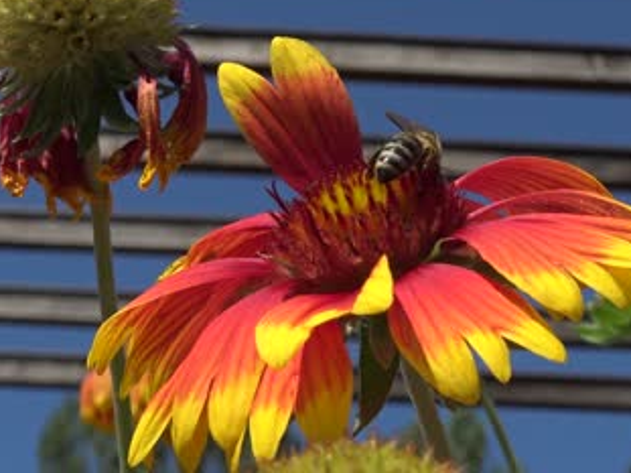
1. What's the real length of the flower center disc seen at (x=364, y=224), longest dimension, in inches? No need to be exact. Number only.
1
2. What distance separates the red and yellow petal seen at (x=575, y=254) from the camera, in inches? No need to be exact. Number only.
13
